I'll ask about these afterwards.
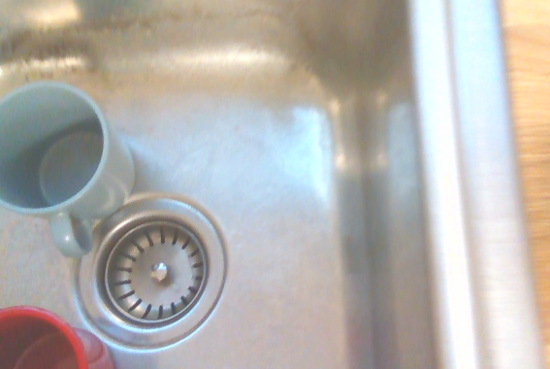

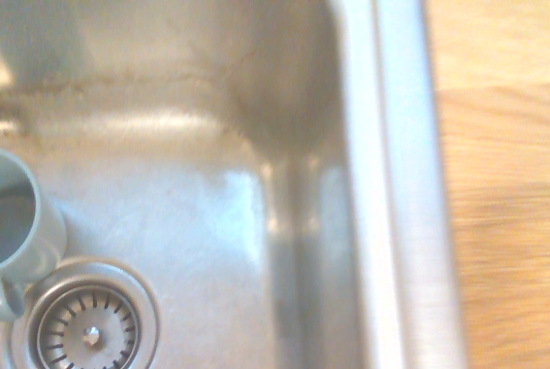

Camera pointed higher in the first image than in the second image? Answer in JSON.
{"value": "no"}
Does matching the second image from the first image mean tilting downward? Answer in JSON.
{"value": "no"}
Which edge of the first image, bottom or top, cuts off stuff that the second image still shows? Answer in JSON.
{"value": "top"}
